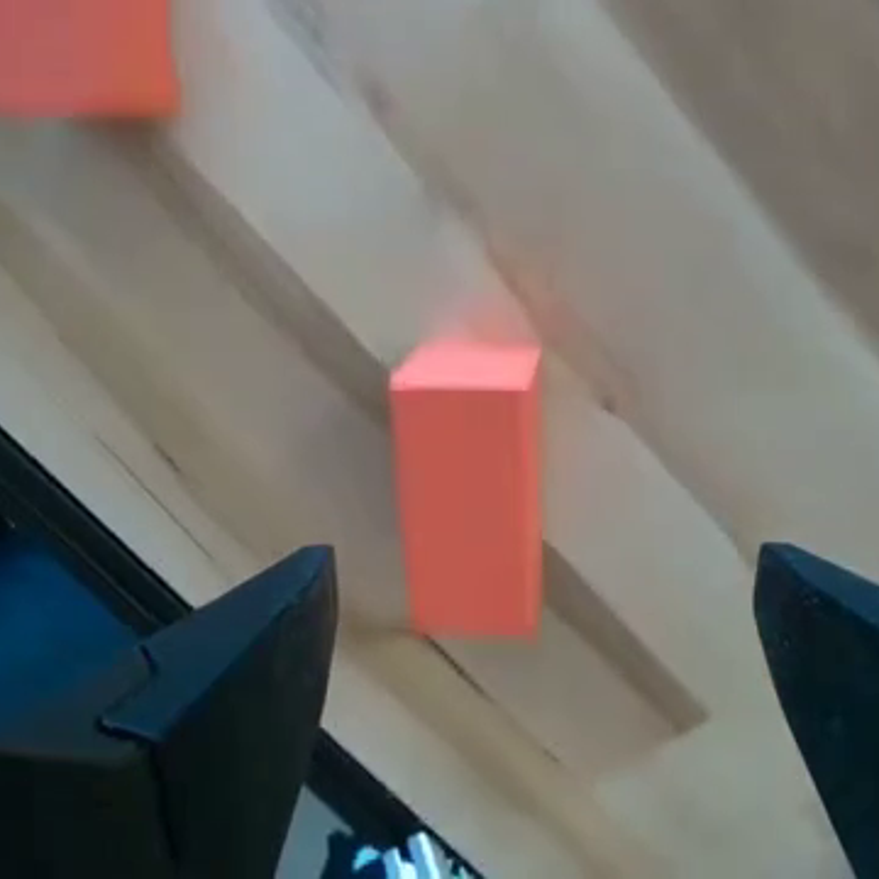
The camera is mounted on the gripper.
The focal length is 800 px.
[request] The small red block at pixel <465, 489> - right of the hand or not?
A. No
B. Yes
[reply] A.
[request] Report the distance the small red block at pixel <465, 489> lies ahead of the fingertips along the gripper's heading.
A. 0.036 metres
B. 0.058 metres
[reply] B.
